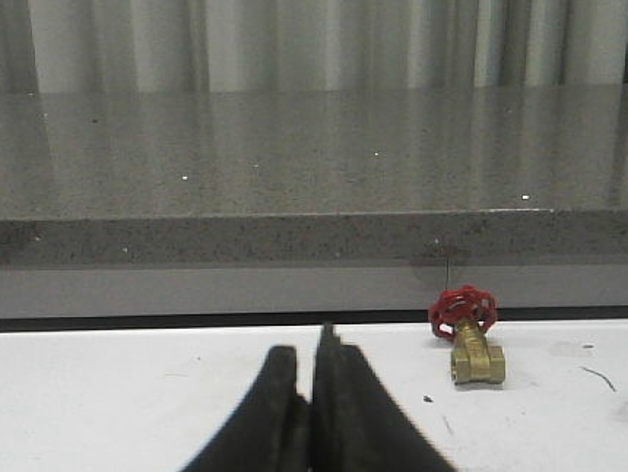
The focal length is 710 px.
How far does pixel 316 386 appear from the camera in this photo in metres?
0.122

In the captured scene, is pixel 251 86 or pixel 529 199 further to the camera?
pixel 251 86

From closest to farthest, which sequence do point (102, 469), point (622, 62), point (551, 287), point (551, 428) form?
1. point (102, 469)
2. point (551, 428)
3. point (551, 287)
4. point (622, 62)

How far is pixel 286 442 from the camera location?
0.093 metres

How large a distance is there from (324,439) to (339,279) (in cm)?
47.6

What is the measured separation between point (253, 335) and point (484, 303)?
0.180 m

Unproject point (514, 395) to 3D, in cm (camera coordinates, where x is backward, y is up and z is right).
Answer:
(-47.9, -10.6, 13.4)

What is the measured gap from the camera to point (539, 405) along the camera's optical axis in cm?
46.7

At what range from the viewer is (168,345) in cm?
55.4

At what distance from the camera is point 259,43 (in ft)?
3.765

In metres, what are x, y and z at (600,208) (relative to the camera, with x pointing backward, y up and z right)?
(-0.549, 0.021, 0.220)

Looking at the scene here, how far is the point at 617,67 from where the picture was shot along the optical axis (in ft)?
3.748

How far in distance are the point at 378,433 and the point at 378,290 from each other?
1.616 feet

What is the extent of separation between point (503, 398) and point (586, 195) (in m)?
0.201

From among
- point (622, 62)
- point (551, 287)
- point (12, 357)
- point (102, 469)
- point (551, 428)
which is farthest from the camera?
point (622, 62)

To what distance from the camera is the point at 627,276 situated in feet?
1.886

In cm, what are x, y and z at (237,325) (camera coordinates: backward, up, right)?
(-58.3, -7.3, -6.2)

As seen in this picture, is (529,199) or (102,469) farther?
(529,199)

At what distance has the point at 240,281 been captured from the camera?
57.6 centimetres

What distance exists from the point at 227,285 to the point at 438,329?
0.562 ft

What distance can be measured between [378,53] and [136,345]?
76.1cm

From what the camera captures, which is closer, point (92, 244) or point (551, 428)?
point (551, 428)

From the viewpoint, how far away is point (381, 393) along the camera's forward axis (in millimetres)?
102
